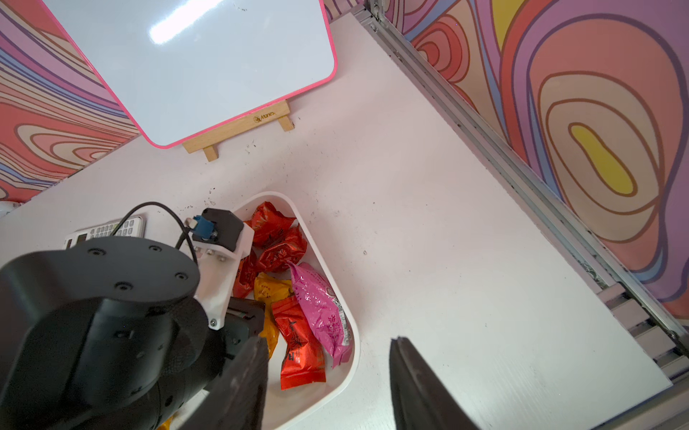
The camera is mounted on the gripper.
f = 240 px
Q: Please tell me the depth of the spot at pixel (498, 288) as seen from the camera. (Unit: inches)
A: 12.0 inches
Q: Please tell me the depth of the spot at pixel (379, 326) as seen from the camera. (Unit: inches)
A: 12.4 inches
Q: Please tell me the depth of the spot at pixel (524, 253) as seen from the camera. (Unit: inches)
A: 12.3 inches
Q: Please tell me the depth of the spot at pixel (571, 336) as seen from the camera. (Unit: inches)
A: 10.8 inches
